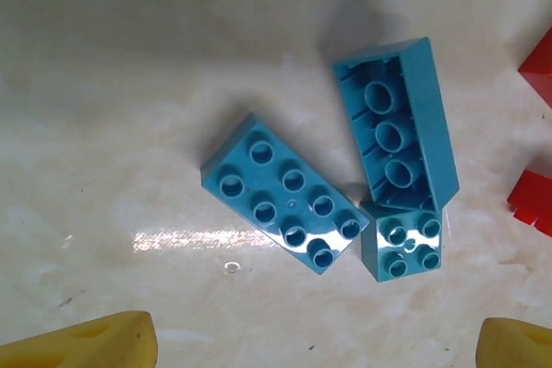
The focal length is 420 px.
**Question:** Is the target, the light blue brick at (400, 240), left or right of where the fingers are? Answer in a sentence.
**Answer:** Measured against the claw, the light blue brick at (400, 240) lies right.

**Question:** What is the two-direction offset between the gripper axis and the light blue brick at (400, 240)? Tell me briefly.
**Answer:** Go 3.5 centimeters to the right and 2.8 centimeters down.

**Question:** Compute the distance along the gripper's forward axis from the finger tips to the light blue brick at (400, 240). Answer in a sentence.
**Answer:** The along-axis distance from the fingertips to the light blue brick at (400, 240) works out to 8.0 centimeters.

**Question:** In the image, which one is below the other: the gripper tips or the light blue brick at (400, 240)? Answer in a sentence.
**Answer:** The gripper tips appear below the light blue brick at (400, 240) in the image.

